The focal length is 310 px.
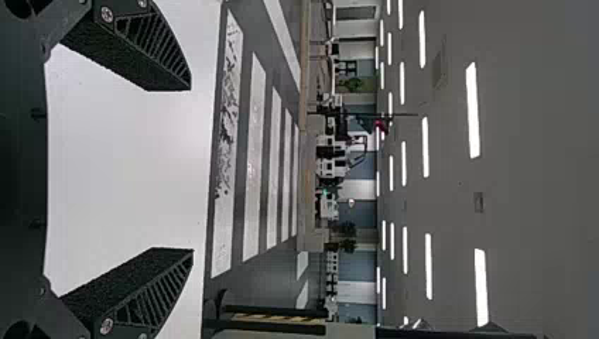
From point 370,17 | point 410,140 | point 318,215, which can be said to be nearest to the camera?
point 410,140

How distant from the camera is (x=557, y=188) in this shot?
95.39 inches

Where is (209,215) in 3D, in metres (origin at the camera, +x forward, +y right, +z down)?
(2.339, -0.721, 0.361)

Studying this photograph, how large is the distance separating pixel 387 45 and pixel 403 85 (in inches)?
124.34

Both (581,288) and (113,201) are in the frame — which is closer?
(113,201)

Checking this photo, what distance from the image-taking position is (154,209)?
0.443 metres

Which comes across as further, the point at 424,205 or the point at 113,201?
the point at 424,205

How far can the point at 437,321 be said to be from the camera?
17.830 feet

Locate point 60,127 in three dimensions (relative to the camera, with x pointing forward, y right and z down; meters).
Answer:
(0.297, -0.239, -0.040)

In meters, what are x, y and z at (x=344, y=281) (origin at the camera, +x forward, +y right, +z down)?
(14.014, 1.814, 5.206)

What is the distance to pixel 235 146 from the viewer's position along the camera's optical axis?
9.357ft

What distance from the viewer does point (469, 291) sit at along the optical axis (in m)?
4.072

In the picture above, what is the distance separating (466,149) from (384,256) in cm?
839.5

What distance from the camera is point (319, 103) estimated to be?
7319 mm

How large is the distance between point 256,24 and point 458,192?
3.646 m

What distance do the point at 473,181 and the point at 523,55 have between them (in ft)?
5.436

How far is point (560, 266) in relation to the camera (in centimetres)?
238.2

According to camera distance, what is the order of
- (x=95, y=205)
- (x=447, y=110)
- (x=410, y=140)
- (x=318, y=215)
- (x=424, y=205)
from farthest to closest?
(x=318, y=215), (x=410, y=140), (x=424, y=205), (x=447, y=110), (x=95, y=205)

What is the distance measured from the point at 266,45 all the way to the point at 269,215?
221.2 centimetres

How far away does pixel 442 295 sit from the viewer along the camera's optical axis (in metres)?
5.172

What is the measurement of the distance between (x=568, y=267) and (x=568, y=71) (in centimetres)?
149.3

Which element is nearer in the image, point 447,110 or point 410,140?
point 447,110

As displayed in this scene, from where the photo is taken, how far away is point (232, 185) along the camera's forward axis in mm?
2806
